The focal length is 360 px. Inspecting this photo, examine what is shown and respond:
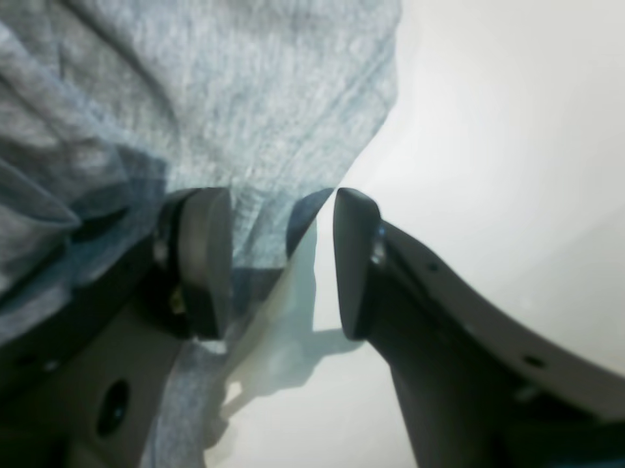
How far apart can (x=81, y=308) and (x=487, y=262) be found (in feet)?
0.587

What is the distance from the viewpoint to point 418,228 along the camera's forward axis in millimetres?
162

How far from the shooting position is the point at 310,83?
0.115m

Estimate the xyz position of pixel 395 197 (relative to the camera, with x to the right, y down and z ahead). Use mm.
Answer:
(35, -15, 153)

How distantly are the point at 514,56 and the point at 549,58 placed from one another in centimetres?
2.0

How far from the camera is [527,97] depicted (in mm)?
159

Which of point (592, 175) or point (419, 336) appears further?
point (592, 175)

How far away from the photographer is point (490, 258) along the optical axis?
185mm

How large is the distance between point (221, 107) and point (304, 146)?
2.9cm

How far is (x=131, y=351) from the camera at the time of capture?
7.0 cm

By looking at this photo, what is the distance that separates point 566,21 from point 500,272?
118 millimetres

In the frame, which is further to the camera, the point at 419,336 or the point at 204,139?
the point at 204,139

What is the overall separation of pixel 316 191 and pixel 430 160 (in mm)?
57

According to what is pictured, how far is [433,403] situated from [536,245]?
0.161 meters

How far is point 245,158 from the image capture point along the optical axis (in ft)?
0.375

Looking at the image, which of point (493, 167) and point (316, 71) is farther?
point (493, 167)

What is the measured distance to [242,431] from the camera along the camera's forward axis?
6.34 inches

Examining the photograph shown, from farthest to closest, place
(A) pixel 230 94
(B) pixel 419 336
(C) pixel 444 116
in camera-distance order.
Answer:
(C) pixel 444 116
(A) pixel 230 94
(B) pixel 419 336

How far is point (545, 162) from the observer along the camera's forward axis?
0.176 meters

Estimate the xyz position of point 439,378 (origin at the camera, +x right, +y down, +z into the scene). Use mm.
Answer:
(23, 26, 66)

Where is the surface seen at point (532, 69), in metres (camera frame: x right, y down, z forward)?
(0.095, -0.071, 0.155)

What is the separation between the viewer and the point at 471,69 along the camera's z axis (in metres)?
0.145

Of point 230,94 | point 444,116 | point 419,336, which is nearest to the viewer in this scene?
point 419,336
